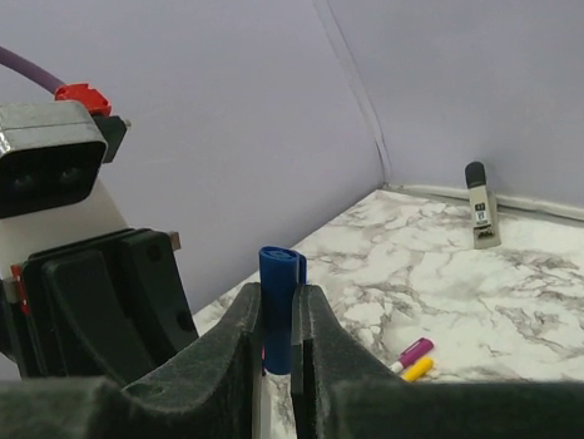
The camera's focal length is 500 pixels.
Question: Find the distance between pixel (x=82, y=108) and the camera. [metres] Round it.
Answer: 0.20m.

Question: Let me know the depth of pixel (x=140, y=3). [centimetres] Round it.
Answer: 70cm.

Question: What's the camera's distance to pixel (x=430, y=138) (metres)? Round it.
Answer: 0.79m.

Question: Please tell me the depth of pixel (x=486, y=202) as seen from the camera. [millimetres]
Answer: 641mm.

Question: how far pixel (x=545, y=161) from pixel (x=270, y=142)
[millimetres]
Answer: 420mm.

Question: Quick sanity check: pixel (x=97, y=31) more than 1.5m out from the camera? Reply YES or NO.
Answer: NO.

